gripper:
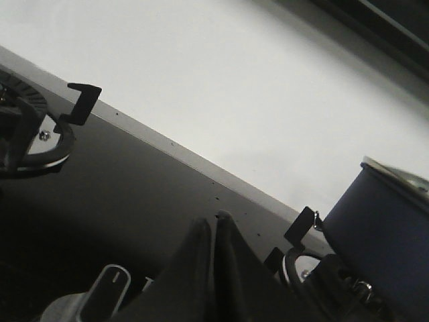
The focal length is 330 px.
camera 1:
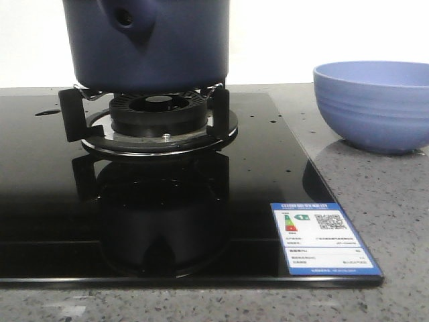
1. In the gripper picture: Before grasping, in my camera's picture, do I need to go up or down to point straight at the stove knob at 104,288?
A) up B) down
B) down
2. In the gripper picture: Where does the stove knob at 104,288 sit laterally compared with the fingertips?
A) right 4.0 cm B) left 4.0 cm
B) left 4.0 cm
